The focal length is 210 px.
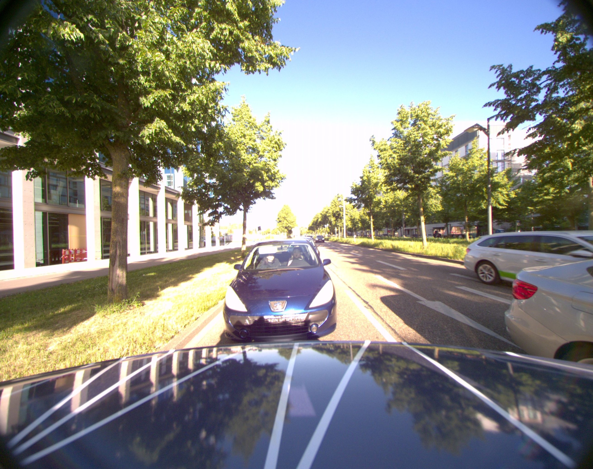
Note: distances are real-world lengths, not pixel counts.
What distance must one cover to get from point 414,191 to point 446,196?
1567cm

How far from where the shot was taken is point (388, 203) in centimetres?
4332

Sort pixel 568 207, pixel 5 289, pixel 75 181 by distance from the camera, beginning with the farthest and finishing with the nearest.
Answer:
pixel 568 207 > pixel 5 289 > pixel 75 181

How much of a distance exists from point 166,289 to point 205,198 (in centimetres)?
781

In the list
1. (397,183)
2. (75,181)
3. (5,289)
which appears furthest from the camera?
(397,183)

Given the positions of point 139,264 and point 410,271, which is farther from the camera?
point 139,264

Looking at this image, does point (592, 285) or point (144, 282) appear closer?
point (592, 285)

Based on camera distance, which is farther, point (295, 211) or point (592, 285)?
point (295, 211)

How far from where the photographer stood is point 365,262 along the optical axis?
11803 millimetres

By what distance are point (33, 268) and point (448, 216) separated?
55535mm

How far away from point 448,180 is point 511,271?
2469 cm

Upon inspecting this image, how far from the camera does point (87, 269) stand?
37.9 ft

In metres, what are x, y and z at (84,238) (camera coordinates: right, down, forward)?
(-16.39, 0.10, 16.03)

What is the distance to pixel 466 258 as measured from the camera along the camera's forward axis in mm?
6415

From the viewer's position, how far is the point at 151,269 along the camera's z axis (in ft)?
36.8

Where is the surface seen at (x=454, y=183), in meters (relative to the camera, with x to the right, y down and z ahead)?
(17.86, -6.09, 23.78)

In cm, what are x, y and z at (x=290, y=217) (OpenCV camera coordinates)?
(-196, -509, 5496)

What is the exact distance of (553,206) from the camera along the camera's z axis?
82.6 ft

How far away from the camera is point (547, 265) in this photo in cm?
441

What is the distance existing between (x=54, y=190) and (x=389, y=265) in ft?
83.4

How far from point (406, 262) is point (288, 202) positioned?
2186 inches

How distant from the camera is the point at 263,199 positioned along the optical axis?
16.2 m

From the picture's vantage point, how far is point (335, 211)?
41943 mm
